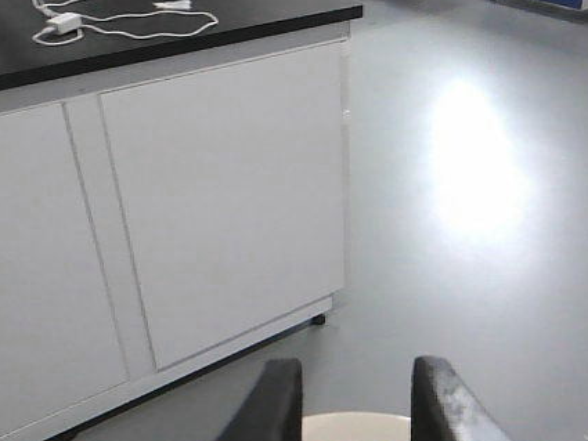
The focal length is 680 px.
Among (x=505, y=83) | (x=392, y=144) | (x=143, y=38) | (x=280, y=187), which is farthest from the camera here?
(x=505, y=83)

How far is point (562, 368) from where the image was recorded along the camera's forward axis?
1.52m

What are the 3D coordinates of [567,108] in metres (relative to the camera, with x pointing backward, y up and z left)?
(-2.872, 0.482, -1.172)

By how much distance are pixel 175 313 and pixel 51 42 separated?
57.8 centimetres

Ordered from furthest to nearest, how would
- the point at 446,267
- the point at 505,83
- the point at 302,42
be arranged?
the point at 505,83
the point at 446,267
the point at 302,42

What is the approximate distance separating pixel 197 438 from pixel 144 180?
1.818 ft

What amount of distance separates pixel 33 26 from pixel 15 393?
68.6 cm

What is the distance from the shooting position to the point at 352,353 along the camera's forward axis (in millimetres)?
1632

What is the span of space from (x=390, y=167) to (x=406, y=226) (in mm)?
426

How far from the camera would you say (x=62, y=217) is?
49.31 inches

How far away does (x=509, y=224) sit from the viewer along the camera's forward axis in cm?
209.0

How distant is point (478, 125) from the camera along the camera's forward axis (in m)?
2.78

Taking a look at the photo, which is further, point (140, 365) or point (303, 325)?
point (303, 325)

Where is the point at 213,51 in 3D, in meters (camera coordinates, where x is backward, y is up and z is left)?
(-1.270, 0.306, 0.144)

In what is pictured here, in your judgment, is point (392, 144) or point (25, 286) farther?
point (392, 144)

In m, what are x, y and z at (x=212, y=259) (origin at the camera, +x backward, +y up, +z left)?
(-1.457, -0.082, 0.171)

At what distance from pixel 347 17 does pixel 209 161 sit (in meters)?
0.40

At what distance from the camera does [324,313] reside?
1.74 metres

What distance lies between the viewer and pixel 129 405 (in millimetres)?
1538

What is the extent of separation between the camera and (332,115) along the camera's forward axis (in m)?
1.47

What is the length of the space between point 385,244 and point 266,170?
0.72 metres

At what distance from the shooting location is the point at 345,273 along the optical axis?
1686 mm

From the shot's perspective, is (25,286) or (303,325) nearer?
(25,286)
